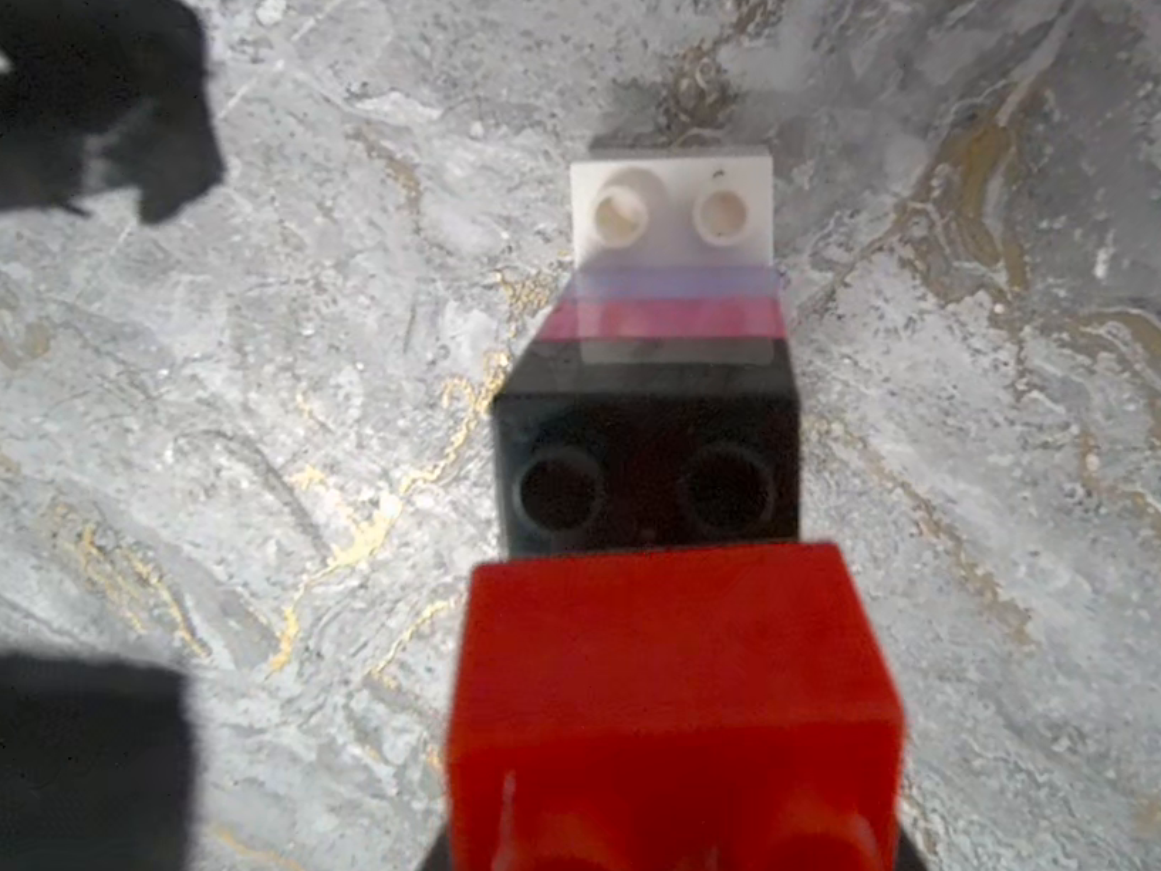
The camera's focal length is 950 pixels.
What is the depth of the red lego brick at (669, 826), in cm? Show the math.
Actual size ~ 3.3 cm
Edges: (451, 842), (893, 811)
Size in pixels = sqrt((893 - 451)**2 + (842 - 811)**2) = 443 px
Distance = focal length * actual size / size in pixels = 950 * 3.3 / 443 = 7.1 cm
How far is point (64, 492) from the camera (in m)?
0.185
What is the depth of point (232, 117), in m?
0.168
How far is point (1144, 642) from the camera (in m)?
0.183
